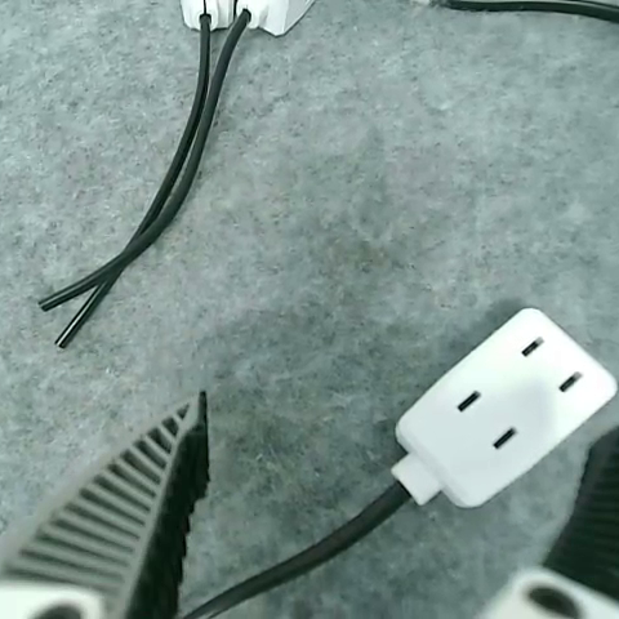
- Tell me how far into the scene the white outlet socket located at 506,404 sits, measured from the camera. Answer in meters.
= 0.146
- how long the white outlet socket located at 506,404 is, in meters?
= 0.050
